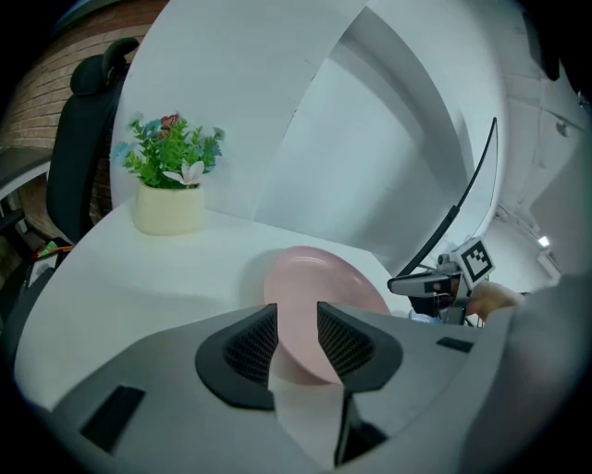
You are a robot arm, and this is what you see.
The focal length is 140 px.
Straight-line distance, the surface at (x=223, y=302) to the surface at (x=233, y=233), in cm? Best guess: 15.0 centimetres.
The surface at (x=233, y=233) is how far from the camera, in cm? 26.9 centimetres.
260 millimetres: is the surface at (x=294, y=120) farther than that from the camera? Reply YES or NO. YES
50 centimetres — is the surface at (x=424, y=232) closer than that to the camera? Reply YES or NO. NO
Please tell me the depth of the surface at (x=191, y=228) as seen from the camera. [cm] About 20.9 centimetres.
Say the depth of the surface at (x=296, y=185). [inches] I'd estimate 19.8 inches.
